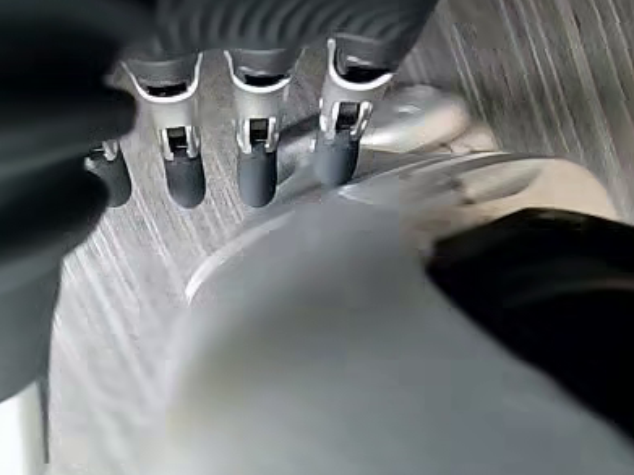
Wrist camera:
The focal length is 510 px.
the surface at (257, 419) z-depth ... 12.1 centimeters
Distance (the surface at (85, 171), the surface at (514, 102)) ... 66.0 centimeters
the surface at (26, 376) → the surface at (124, 232) length ... 69.1 centimeters
the surface at (85, 171) depth value ... 6.2 centimeters
the surface at (26, 376) or the surface at (514, 102) nearer camera ... The surface at (26, 376)
the surface at (124, 232) or the surface at (263, 354) nearer camera ... The surface at (263, 354)
the surface at (154, 0) depth estimate ... 6.5 centimeters
Distance (the surface at (257, 419), the surface at (154, 0)) ... 9.3 centimeters
